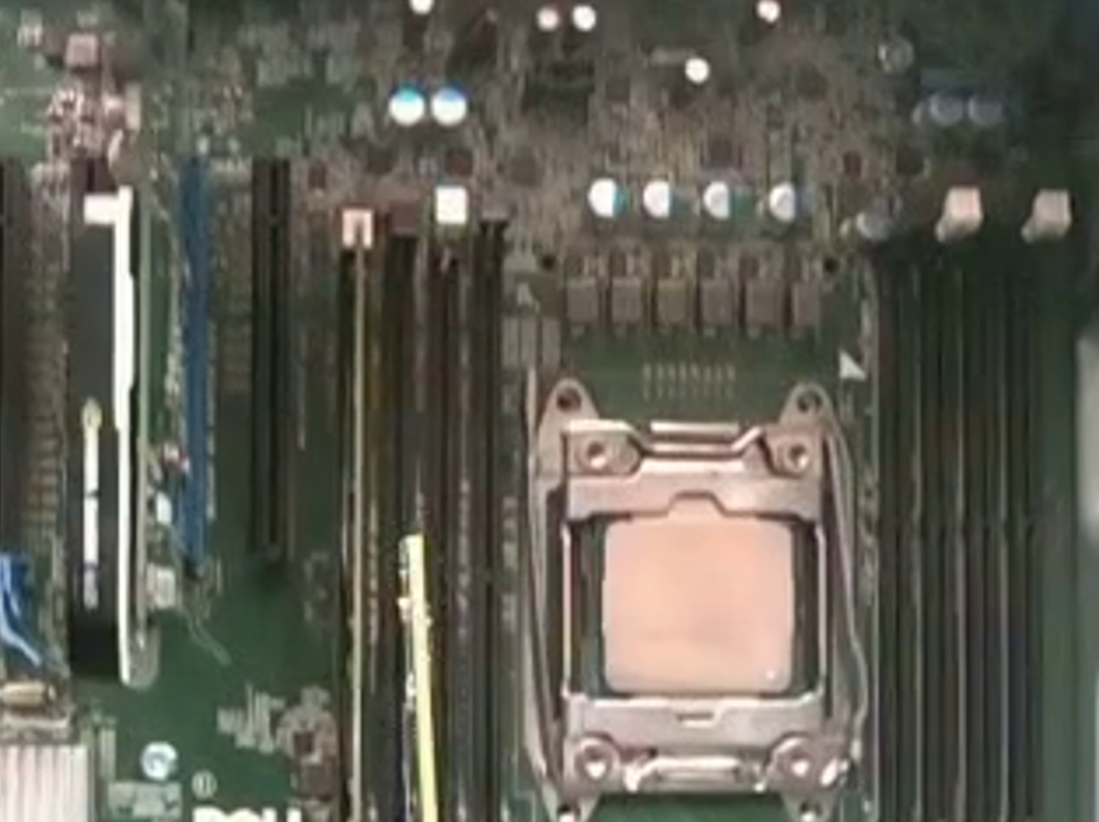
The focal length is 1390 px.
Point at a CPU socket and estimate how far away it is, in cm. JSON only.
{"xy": [698, 655], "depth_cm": 31.2}
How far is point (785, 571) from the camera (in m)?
0.313
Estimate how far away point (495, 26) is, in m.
0.314
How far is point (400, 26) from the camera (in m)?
0.319
